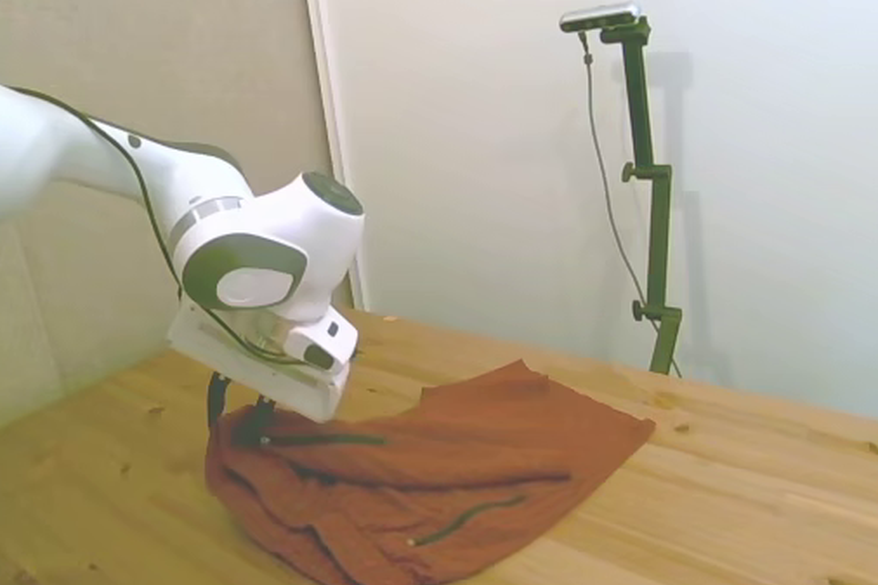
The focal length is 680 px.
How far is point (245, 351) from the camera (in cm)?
72.5
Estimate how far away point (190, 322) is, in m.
0.725
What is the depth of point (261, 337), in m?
0.680
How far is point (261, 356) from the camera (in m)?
0.725
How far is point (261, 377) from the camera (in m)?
0.732
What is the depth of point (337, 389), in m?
0.709
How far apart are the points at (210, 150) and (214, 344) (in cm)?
21.1
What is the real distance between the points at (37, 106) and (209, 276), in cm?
18.6
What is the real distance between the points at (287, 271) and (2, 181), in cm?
24.1
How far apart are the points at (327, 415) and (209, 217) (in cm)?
27.0
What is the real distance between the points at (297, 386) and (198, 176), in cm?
25.0
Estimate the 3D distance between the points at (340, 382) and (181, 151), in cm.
28.5
